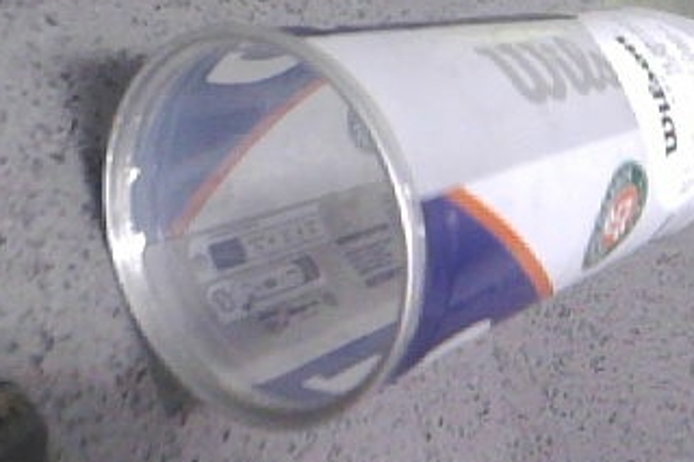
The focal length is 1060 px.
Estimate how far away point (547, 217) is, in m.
0.22
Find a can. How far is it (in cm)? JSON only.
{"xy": [499, 196], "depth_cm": 20.1}
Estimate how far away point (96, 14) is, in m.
0.23
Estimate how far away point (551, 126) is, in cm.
22.4
